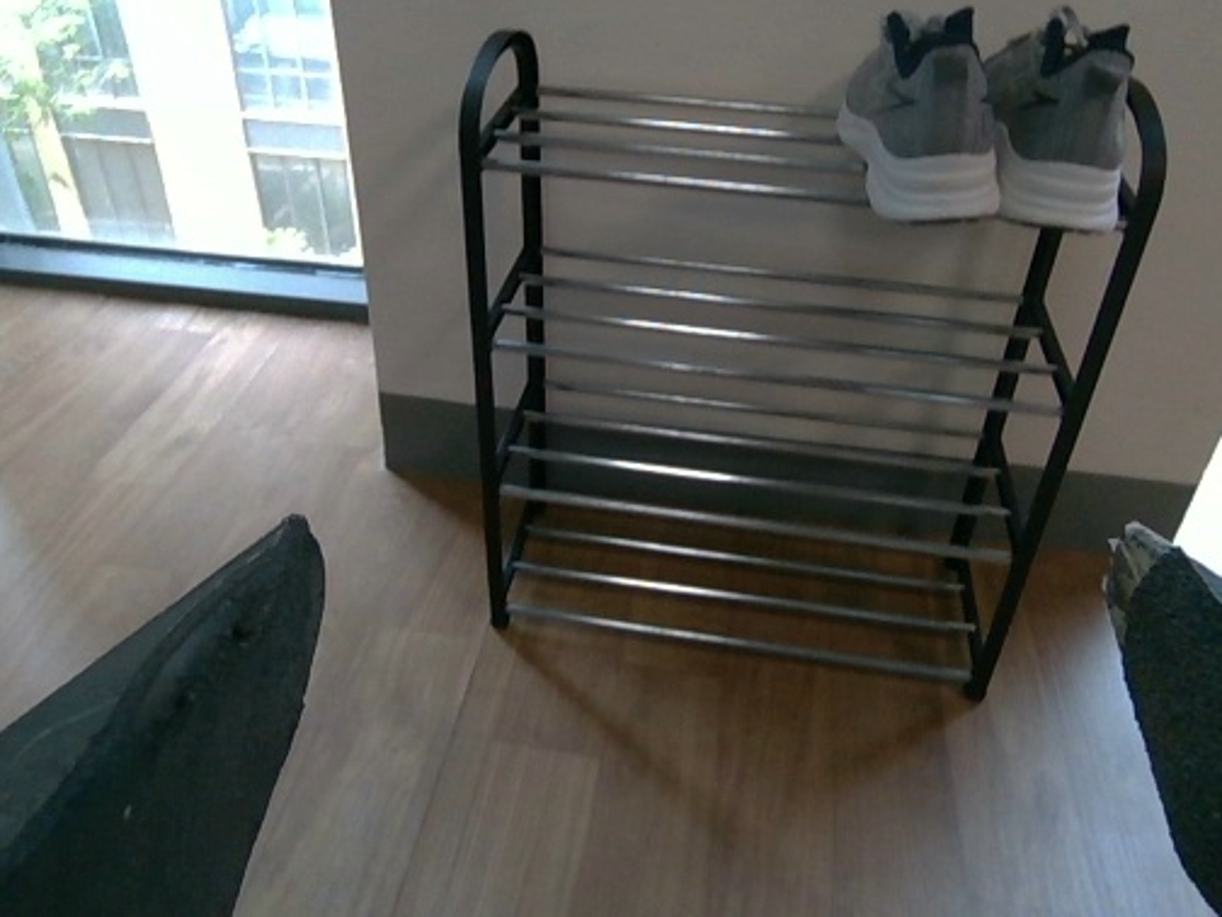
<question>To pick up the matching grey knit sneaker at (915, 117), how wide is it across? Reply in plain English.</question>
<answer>The breadth of the matching grey knit sneaker at (915, 117) is about 0.103 m.</answer>
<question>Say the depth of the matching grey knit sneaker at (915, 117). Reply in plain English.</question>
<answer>The image puts the matching grey knit sneaker at (915, 117) at a depth of 0.599 m.</answer>
